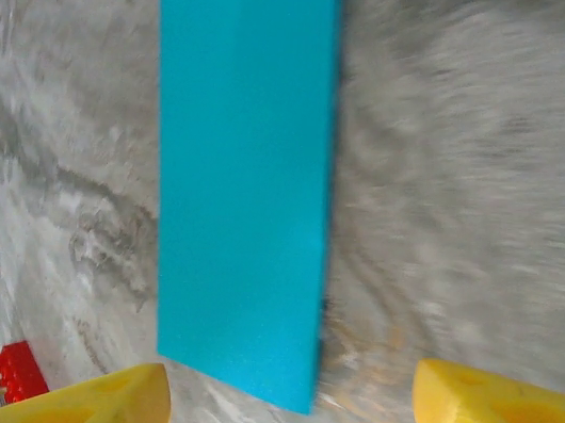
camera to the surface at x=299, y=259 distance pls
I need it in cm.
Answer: 17.8cm
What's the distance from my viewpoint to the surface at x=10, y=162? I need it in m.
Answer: 0.395m
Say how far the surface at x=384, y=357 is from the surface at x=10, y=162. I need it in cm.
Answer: 39.3cm
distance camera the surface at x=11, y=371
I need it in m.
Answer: 0.365m
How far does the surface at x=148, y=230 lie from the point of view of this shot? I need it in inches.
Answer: 10.0in
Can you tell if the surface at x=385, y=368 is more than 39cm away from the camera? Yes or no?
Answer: no
